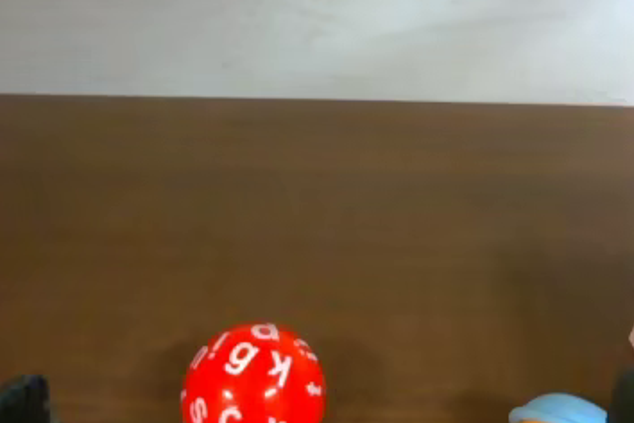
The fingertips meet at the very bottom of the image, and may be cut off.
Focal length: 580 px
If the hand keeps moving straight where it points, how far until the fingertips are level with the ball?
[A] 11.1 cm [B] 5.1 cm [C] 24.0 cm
A
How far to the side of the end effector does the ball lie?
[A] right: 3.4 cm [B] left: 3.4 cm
B
